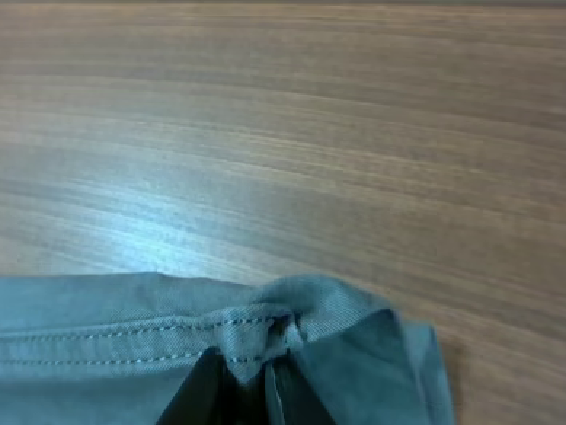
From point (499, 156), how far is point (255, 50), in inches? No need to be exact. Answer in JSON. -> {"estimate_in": 9}
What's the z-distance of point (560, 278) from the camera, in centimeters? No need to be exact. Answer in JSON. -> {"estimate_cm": 28}
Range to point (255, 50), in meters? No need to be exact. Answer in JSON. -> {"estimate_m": 0.42}
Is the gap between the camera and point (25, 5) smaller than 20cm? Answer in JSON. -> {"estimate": false}
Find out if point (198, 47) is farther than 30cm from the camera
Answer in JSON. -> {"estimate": true}
